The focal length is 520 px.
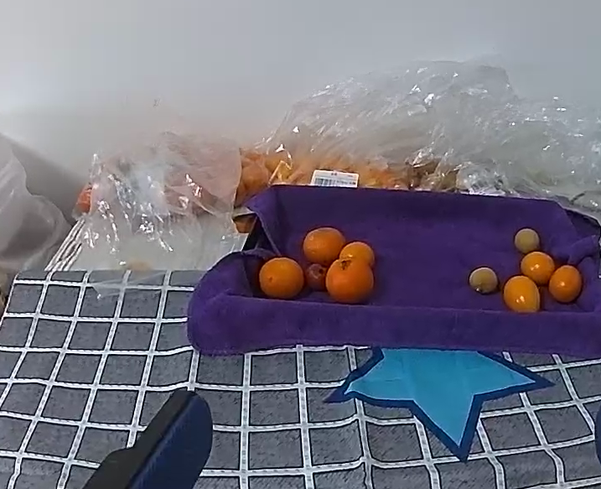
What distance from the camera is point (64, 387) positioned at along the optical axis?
0.386 m

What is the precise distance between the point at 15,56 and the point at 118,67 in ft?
0.581

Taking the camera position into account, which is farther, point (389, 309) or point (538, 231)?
point (538, 231)

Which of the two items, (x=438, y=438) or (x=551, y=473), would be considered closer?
(x=551, y=473)

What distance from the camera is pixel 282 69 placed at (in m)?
0.641

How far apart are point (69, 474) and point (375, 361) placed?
9.87 inches

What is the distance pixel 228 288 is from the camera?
0.425 meters

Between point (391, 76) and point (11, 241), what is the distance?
1.802 ft

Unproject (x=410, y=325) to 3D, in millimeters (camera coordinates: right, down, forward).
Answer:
(86, 65, 399)

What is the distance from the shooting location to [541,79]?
0.617m

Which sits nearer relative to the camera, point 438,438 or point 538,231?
point 438,438

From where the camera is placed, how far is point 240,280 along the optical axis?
442 millimetres

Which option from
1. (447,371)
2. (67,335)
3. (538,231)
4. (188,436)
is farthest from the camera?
(538,231)

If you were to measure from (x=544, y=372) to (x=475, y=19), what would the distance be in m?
0.448

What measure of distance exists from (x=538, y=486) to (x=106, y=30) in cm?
69.8

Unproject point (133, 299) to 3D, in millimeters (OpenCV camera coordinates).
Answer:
(-160, 51, 471)

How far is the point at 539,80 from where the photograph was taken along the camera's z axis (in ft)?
2.032

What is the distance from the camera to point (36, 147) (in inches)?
28.13

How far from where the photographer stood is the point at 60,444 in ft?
1.099

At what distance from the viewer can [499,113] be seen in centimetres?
60.3

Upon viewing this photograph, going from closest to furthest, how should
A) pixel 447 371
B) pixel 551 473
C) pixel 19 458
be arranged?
pixel 551 473 < pixel 19 458 < pixel 447 371

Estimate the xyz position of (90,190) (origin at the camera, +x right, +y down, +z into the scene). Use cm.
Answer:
(-24.0, -6.0, 55.2)

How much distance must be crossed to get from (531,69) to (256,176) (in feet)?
1.273
